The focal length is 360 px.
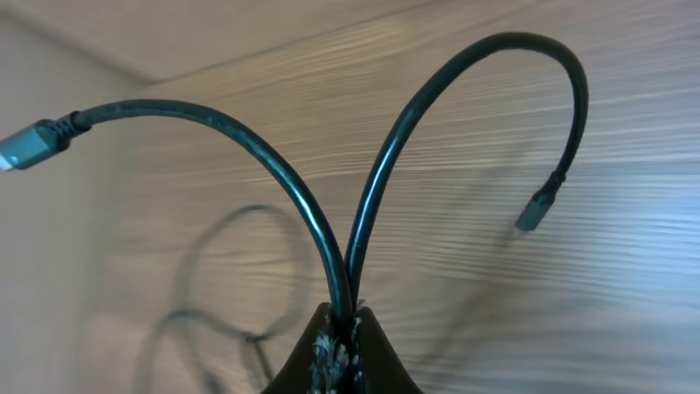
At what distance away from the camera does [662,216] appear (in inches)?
8.67

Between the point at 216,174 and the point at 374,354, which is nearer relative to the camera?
the point at 374,354

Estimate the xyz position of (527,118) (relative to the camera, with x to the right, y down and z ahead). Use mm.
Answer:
(137, -62, 275)

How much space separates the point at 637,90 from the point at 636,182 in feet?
0.21

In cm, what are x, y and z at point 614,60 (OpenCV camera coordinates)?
(18.7, -9.8, 25.0)

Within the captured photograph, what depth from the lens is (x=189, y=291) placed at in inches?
18.11

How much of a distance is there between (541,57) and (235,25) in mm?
332

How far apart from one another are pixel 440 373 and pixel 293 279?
0.17 meters

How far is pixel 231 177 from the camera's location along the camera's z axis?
45.7 cm

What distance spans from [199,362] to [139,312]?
159 mm

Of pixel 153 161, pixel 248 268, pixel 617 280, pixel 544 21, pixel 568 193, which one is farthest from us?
pixel 153 161

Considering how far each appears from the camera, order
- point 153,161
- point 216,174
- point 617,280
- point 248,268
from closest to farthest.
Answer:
point 617,280 < point 248,268 < point 216,174 < point 153,161

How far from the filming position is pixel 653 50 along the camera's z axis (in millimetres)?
239

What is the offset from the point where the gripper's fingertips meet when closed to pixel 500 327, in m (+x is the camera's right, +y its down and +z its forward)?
(0.109, 0.061, 0.162)

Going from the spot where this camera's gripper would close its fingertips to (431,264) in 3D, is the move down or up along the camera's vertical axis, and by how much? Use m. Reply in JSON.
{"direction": "down", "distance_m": 0.021}

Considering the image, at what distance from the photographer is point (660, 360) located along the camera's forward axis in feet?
0.68

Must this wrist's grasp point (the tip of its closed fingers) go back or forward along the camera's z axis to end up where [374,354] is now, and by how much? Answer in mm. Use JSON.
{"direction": "back", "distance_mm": 29}

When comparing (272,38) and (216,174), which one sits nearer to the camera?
(272,38)

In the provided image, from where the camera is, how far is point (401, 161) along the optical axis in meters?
0.33

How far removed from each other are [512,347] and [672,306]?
0.317 feet

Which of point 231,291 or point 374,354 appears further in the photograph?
point 231,291

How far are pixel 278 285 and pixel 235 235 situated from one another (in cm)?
9.4

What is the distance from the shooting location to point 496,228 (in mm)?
272

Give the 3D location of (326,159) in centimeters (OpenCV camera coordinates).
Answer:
(-2.6, -4.1, 37.6)

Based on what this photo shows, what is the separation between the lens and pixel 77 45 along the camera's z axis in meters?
0.52

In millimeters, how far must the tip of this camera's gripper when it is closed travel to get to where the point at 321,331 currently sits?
21

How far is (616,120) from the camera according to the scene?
0.24 meters
